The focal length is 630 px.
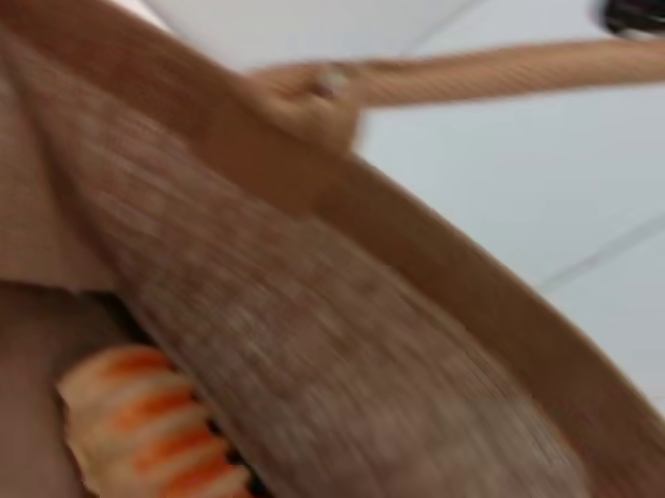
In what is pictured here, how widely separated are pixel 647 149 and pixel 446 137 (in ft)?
0.658

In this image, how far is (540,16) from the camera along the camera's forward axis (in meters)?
0.611

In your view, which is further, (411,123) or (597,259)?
(411,123)

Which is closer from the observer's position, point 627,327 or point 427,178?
point 627,327

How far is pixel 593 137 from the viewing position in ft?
1.815

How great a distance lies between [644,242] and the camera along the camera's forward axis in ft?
1.548

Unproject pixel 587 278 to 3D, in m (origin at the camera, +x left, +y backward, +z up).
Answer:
(-0.190, -0.485, -0.022)

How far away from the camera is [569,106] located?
58.8cm

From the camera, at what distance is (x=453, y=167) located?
630mm

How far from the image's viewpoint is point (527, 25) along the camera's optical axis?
0.617 meters

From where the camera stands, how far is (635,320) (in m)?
0.446

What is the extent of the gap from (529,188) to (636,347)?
0.181 meters

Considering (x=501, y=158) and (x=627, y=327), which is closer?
(x=627, y=327)

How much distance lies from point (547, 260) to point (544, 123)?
0.153 metres

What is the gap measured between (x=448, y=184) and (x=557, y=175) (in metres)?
0.110

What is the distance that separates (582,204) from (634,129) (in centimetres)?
8.0

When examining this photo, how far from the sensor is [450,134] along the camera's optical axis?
0.653 m

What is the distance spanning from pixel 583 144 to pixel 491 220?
101 millimetres

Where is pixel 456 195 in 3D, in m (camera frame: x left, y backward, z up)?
(-0.114, -0.612, 0.054)

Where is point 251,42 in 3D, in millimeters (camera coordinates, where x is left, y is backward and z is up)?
(90, -654, 216)

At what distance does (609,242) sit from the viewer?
491 mm
